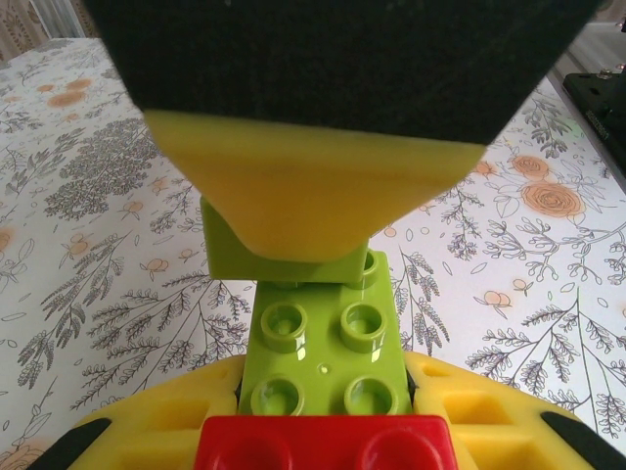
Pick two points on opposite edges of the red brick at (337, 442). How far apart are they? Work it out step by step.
True span: about 3.4 cm
Edge pixels: (200, 442), (451, 442)
Span in pixels = 451 - 200 = 251 px
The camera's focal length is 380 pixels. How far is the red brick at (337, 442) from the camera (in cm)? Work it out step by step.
Depth = focal length * true span / span in pixels = 380 * 3.4 / 251 = 5.1 cm
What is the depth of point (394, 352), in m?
0.075
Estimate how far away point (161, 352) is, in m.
0.196
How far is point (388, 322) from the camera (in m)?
0.081
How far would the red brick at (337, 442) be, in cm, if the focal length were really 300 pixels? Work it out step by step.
Depth = focal length * true span / span in pixels = 300 * 3.4 / 251 = 4.1 cm
